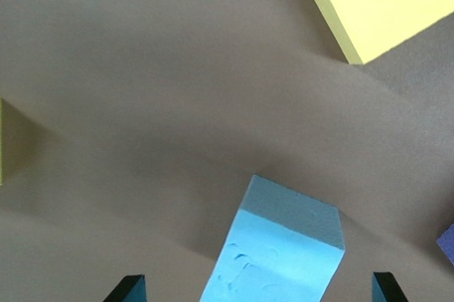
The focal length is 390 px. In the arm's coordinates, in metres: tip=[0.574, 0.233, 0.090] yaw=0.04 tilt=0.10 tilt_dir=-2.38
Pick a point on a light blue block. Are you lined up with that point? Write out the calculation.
Light blue block: pixel (283, 248)
Spot straight below the gripper: (267, 244)
Gap right in the picture ≈ 0.008 m
Gap up in the picture ≈ -0.002 m
Picture right, in the arm's axes = (cos(yaw), sin(yaw)) = (cos(0.04), sin(0.04)) = (0.999, 0.040)
Picture up, in the arm's axes = (-sin(yaw), cos(yaw)) = (-0.040, 0.999)
Move = gap right × picture right + gap up × picture up = 0.008 × (0.999, 0.040) + (-0.002) × (-0.040, 0.999) = (0.008, -0.002) m
Goal = tip + move = (0.574, 0.233) + (0.008, -0.002) = (0.582, 0.231) m
Distance to move = √(0.008² + (-0.002)²) = 0.008 m
Lined up (within 0.02 m)? 0.008 < 0.02, so yes
